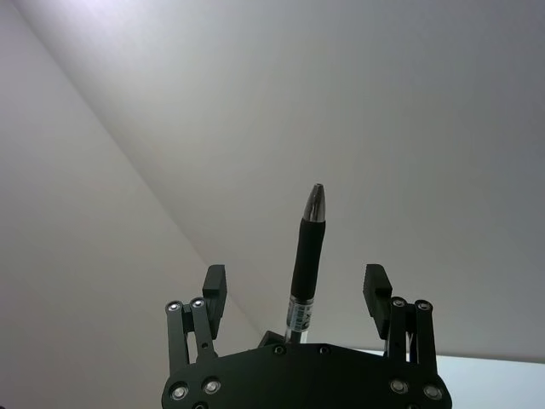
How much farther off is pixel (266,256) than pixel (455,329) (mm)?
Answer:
219
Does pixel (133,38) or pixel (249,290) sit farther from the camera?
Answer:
pixel (249,290)
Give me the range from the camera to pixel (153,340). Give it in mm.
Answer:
737
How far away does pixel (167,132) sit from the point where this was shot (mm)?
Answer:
669
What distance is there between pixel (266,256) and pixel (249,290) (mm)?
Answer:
178
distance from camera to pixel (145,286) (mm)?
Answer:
755
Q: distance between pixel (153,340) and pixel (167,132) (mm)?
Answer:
454
